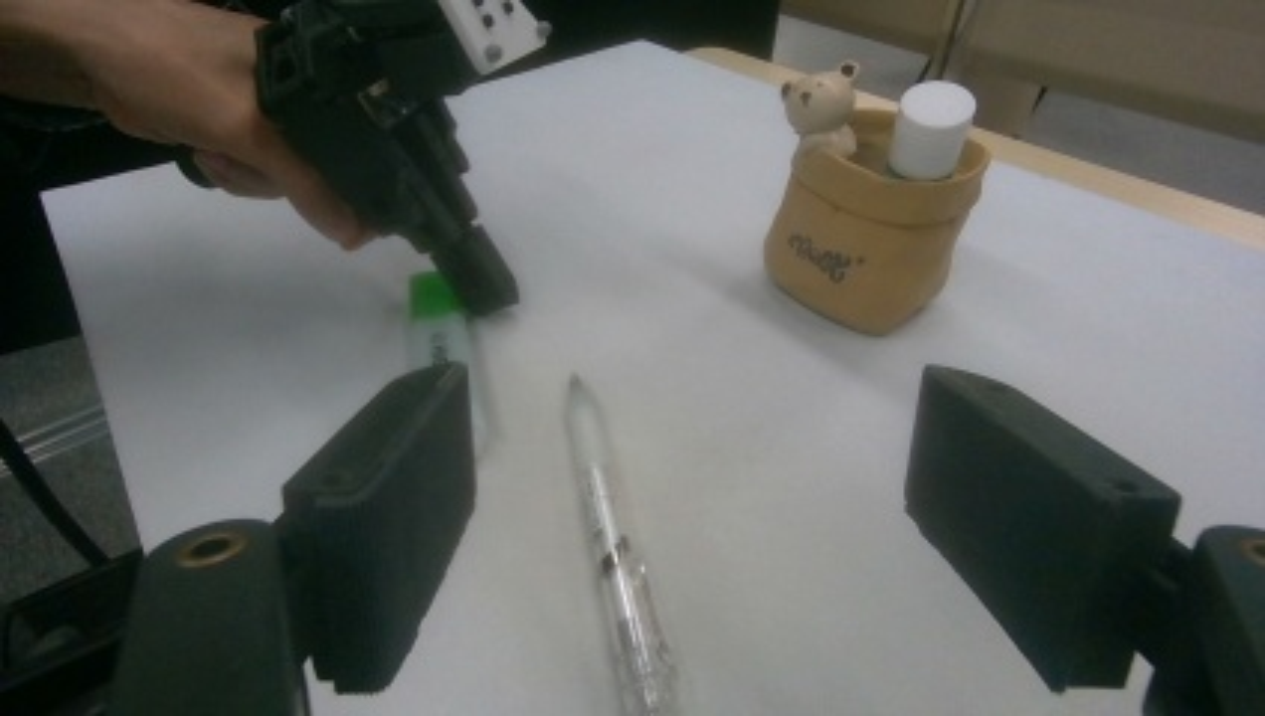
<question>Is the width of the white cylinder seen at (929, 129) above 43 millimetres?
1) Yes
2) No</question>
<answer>2) No</answer>
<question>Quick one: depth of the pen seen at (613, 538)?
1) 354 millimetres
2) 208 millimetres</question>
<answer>2) 208 millimetres</answer>
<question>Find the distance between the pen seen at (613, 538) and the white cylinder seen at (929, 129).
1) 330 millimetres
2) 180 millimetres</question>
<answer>2) 180 millimetres</answer>
